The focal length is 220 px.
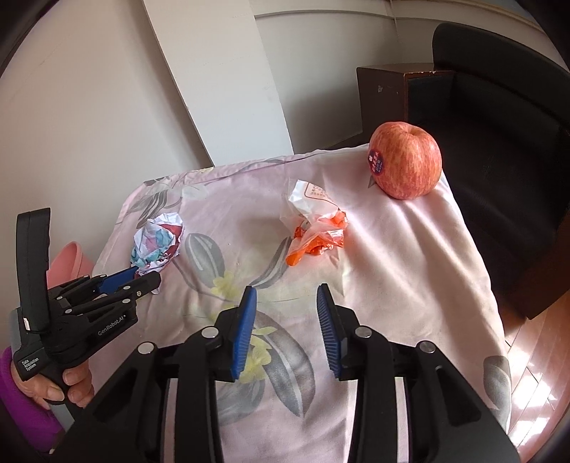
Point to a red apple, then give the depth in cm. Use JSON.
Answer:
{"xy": [406, 164], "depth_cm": 16.9}

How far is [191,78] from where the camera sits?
432 millimetres

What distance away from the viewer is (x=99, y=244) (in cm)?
62.6

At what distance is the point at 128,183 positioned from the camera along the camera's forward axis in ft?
1.94

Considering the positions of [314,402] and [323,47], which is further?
[323,47]

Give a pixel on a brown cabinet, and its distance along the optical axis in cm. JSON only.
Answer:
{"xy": [381, 93], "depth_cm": 51.3}

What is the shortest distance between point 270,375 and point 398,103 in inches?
26.99

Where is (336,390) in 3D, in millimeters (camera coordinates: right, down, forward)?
(34, 103, 117)

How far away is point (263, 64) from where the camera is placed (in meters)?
0.50

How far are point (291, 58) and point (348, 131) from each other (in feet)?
1.80

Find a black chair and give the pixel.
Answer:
[499, 142]

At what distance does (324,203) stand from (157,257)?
0.19 meters

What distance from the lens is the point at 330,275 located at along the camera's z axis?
17.8 cm

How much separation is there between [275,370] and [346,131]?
1239 millimetres

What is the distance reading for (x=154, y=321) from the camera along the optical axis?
183 millimetres

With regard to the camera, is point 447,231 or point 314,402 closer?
point 314,402

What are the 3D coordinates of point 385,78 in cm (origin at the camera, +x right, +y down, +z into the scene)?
(28.5, -45.0, 46.6)

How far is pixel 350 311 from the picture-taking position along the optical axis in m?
0.10

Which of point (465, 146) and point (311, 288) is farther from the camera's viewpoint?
point (465, 146)

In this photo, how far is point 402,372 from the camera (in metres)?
0.06
